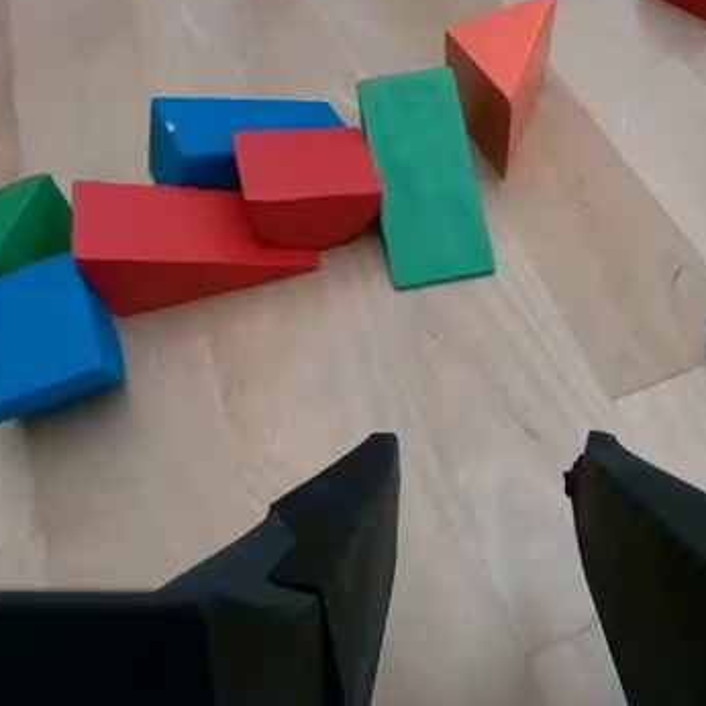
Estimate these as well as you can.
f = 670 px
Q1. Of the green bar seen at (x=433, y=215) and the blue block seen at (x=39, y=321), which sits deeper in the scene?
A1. the green bar

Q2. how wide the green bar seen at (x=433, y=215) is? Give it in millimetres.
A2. about 27 mm

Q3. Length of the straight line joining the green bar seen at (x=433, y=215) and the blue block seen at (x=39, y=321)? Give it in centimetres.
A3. about 10.7 cm

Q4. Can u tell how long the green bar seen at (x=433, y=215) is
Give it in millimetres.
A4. about 65 mm

